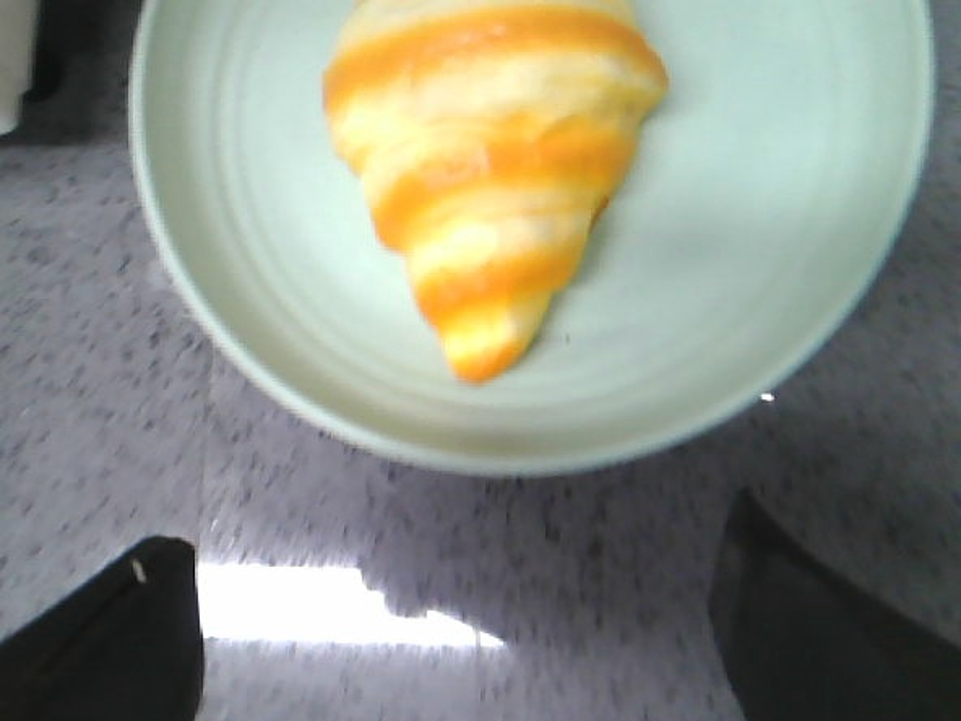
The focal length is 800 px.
1. Are my fingertips within 0.07 m of the plate at (754, 220)?
no
